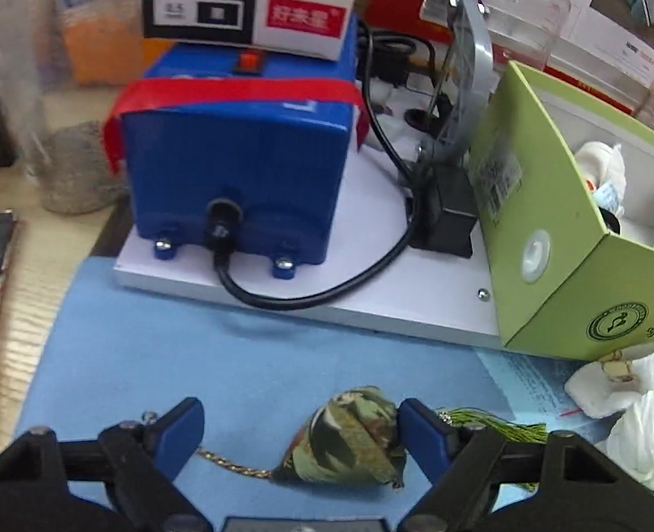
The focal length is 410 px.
In camera coordinates, the blue machine at column 239, row 171 has a depth of 16.2 centimeters.
Of the wooden worktop at column 62, row 235 and the open light-green cardboard box at column 565, row 248, the one farther from the camera is the wooden worktop.
Pixel column 20, row 213 has a depth from the camera of 22.3 centimeters.
From where the picture was taken, the blue mat at column 194, row 345 is about 18.3 centimeters away.
Between pixel column 149, row 199 and pixel column 511, row 149, the object deeper in the scene is pixel column 511, row 149.
Pixel column 450, row 377 sits 19.5 centimeters from the camera.
The camera sees pixel column 423, row 236 at a depth of 22.3 centimeters.
